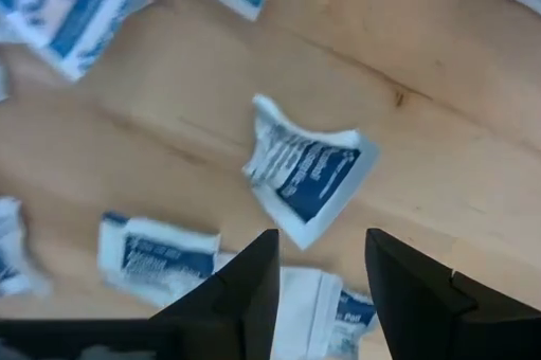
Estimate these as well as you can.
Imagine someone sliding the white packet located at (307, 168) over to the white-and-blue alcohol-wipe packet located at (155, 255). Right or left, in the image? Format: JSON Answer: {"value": "left"}
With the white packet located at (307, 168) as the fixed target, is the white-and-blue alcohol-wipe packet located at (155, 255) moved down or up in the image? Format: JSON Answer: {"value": "up"}
